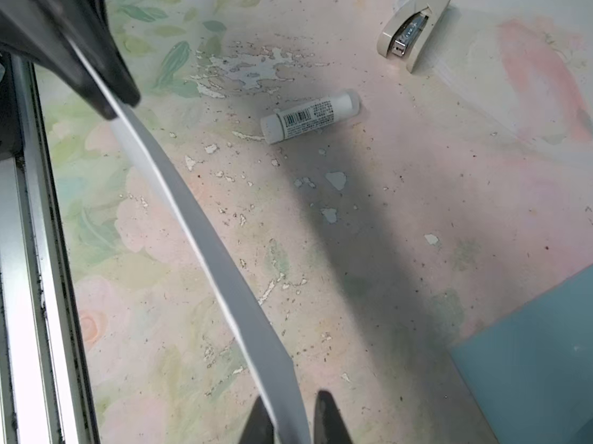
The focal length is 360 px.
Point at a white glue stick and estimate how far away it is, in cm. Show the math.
Pixel: (317, 113)
Endpoints: (262, 132), (359, 100)
Size in pixels = √((359 - 262)² + (132 - 100)²) = 102 px
Real size ≈ 10.2 cm
Distance = focal length · real size / size in pixels = 360 · 10.2 / 102 = 36.0 cm
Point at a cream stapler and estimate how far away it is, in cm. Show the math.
Pixel: (410, 26)
Endpoints: (395, 13), (431, 32)
Size in pixels = √((431 - 395)² + (32 - 13)²) = 41 px
Real size ≈ 4.3 cm
Distance = focal length · real size / size in pixels = 360 · 4.3 / 41 = 37.8 cm
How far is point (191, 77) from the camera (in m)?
0.387
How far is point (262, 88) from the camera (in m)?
0.386
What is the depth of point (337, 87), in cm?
39.0
